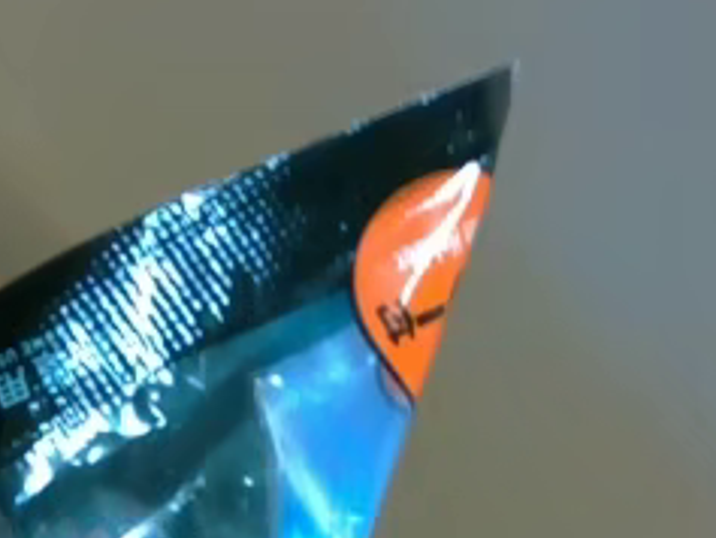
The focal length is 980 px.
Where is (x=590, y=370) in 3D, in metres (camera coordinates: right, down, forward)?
(0.051, 0.023, 0.226)

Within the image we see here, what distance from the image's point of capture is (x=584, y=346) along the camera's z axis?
22.4 centimetres

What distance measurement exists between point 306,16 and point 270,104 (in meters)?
0.02

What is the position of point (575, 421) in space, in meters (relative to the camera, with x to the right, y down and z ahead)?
(0.049, 0.035, 0.231)

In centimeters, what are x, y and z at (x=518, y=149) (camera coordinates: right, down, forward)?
(3.3, -2.5, 21.4)

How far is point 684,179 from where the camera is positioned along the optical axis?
0.677 feet

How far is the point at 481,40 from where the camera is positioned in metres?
0.21

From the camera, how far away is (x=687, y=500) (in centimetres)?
22.9

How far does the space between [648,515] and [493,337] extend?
0.179 ft

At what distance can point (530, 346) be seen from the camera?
0.23m

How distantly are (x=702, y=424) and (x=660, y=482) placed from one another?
0.057 ft

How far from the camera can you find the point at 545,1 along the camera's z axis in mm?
203

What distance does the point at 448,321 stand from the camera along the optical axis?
233 mm

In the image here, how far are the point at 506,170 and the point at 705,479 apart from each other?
8.2 cm

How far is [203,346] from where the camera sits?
0.250ft

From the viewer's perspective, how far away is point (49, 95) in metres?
0.24
